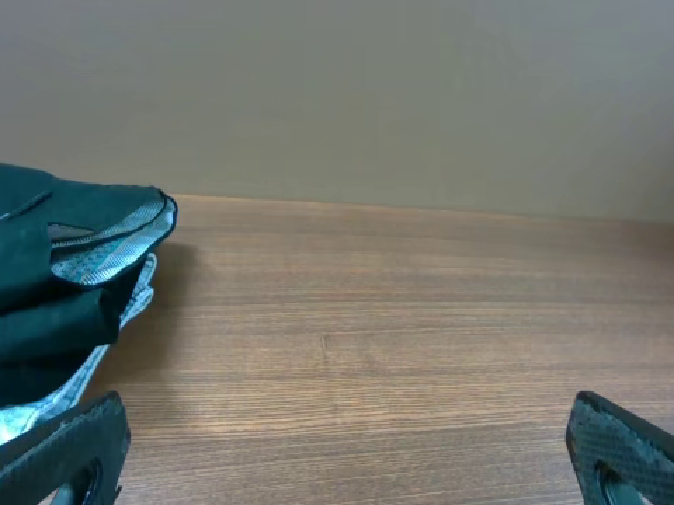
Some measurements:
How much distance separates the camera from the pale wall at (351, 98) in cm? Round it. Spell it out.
fifty-seven centimetres
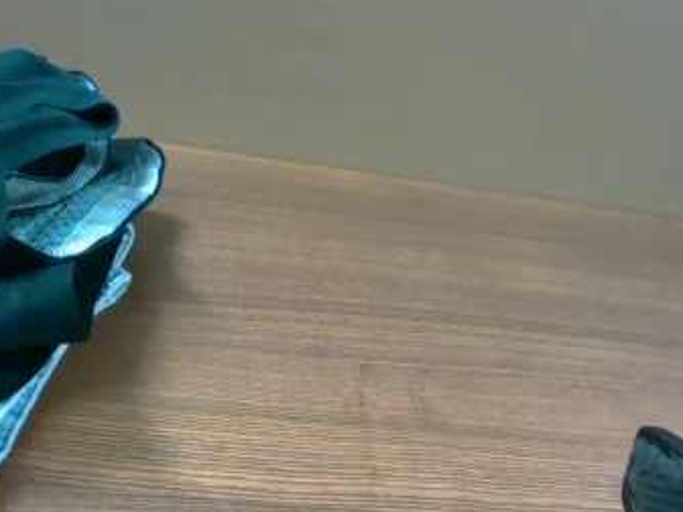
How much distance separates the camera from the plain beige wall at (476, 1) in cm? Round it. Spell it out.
fifty-six centimetres
